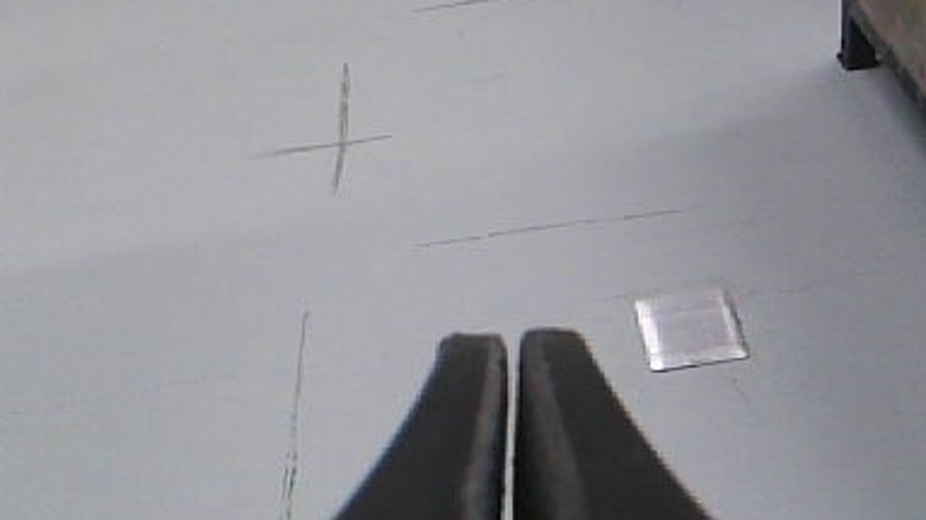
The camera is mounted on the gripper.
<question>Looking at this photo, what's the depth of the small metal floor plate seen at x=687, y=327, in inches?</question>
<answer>56.4in.</answer>
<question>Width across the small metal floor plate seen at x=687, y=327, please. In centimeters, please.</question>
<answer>11.5cm.</answer>
